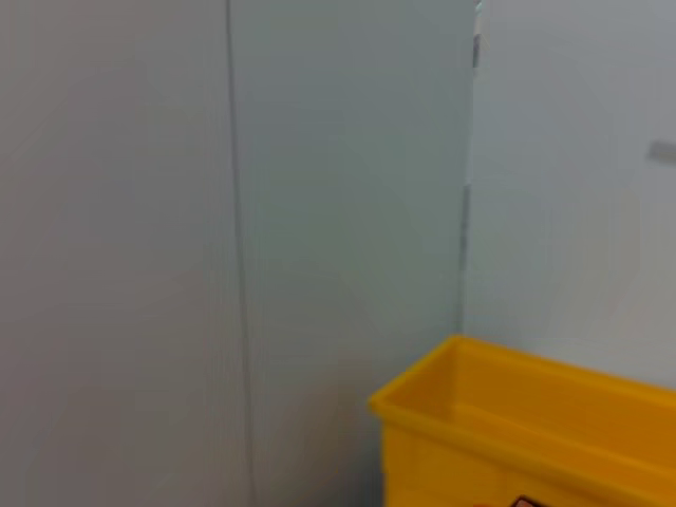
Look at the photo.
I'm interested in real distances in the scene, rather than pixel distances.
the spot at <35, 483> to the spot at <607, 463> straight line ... 38.8 cm
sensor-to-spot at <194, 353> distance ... 39.0 cm
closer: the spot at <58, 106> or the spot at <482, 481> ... the spot at <58, 106>
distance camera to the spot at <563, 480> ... 36.8 cm
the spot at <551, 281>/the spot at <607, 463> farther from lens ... the spot at <551, 281>
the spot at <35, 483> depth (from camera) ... 31.3 cm
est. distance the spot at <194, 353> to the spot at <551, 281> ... 46.7 cm
